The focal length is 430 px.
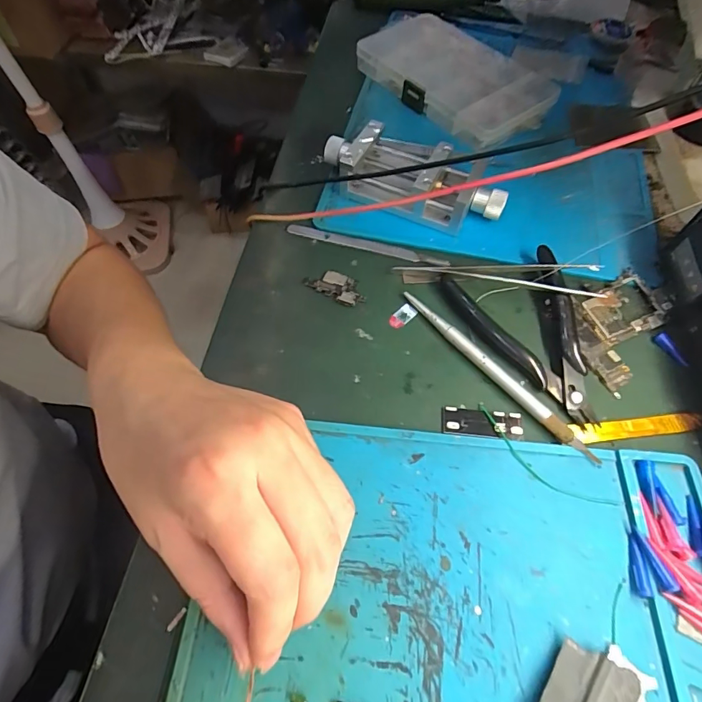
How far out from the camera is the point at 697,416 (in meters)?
0.244

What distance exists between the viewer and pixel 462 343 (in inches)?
10.29

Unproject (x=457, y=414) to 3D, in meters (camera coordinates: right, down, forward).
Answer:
(0.061, 0.036, 0.245)

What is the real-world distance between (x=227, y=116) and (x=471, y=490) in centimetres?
161.4

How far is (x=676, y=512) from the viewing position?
0.714 ft

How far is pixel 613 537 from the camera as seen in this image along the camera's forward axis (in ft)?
0.703

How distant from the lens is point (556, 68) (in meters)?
0.407

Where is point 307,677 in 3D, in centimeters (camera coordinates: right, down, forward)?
(-1.8, 13.7, 18.5)

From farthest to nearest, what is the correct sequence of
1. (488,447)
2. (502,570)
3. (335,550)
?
1. (488,447)
2. (502,570)
3. (335,550)

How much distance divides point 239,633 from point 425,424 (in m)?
0.131

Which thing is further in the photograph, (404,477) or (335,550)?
(404,477)

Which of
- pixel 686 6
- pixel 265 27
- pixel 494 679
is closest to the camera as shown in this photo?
pixel 494 679

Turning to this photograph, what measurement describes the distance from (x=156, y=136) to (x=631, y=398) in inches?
55.79

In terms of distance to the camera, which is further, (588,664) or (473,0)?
(473,0)

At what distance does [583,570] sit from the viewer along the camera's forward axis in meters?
0.207

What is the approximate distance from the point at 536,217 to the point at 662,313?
10.9 centimetres

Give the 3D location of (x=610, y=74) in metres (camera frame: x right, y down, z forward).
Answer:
(0.246, -0.262, 0.399)

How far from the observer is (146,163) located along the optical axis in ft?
4.220

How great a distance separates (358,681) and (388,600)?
0.106 feet

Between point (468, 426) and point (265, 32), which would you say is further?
point (265, 32)

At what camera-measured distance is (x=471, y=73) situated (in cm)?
37.2

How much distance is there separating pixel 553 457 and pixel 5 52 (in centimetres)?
120.6

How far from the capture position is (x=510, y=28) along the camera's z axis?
1.460ft
